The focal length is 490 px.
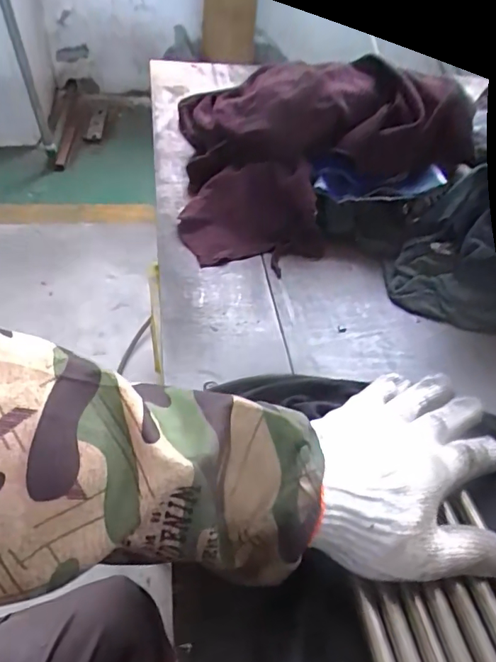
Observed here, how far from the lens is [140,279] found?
4.587 ft

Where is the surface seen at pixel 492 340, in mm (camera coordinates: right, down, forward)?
(230, 9, 466)

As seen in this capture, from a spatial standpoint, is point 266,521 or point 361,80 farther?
point 361,80

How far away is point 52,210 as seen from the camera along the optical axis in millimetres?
1507

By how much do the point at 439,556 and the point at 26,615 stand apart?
1.184 ft

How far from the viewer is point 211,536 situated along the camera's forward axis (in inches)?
8.86

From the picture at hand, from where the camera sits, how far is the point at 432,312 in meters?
0.469

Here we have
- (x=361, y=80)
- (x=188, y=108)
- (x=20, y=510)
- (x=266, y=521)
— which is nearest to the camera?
(x=20, y=510)

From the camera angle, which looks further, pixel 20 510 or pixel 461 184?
pixel 461 184

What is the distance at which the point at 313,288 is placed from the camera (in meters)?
0.478

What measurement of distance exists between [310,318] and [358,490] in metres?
0.203

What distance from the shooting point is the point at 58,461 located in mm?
197

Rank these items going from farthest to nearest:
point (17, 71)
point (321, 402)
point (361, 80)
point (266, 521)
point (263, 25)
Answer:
1. point (263, 25)
2. point (17, 71)
3. point (361, 80)
4. point (321, 402)
5. point (266, 521)

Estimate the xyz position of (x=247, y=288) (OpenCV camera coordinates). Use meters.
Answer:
(0.000, -0.041, 0.472)

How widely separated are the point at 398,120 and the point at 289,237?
16.7 cm

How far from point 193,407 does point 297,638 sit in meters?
0.140

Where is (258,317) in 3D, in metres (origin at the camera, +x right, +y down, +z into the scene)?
(0.010, -0.012, 0.447)

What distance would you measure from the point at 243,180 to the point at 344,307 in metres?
0.198

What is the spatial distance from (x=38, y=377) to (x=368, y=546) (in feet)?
0.623

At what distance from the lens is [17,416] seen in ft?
0.629

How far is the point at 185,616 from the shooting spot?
28.1 cm

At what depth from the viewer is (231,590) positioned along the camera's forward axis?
0.935 ft

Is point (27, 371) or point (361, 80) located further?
point (361, 80)
